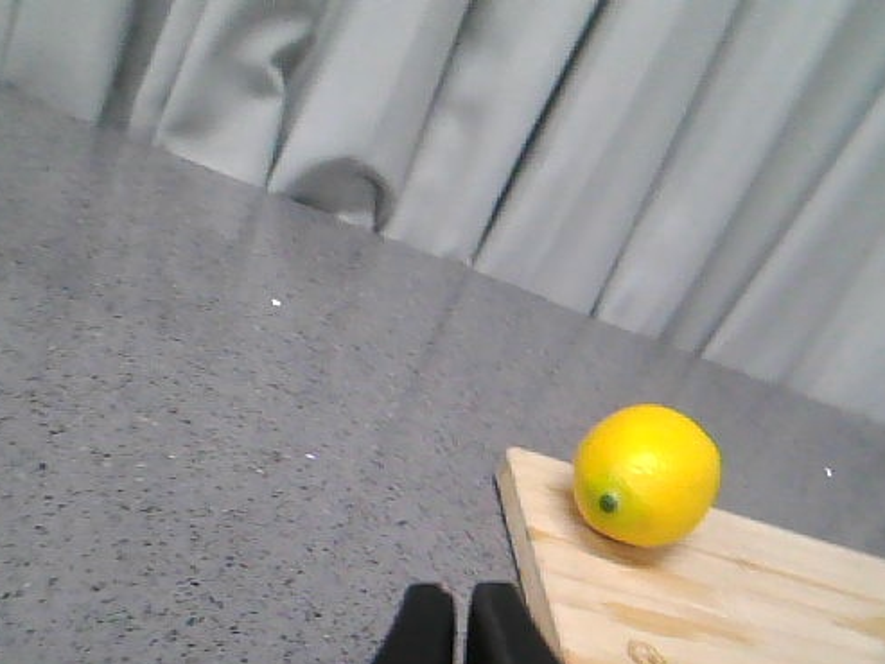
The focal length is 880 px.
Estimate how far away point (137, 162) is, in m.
0.635
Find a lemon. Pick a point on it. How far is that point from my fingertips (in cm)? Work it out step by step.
Where the fingertips would meet: at (461, 646), depth ≈ 11.6 cm
Lemon: at (648, 467), depth ≈ 39.3 cm
Ahead = object depth - fingertip depth = 39.3 - 11.6 = 27.7 cm
Right of the fingertips ≈ 8.2 cm
Down from the fingertips ≈ -0.1 cm
Distance = sqrt(ahead^2 + right^2 + down^2) = sqrt(27.7^2 + 8.2^2 + (-0.1)^2) = 28.9 cm
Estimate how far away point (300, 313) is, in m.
0.541
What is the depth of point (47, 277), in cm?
44.9
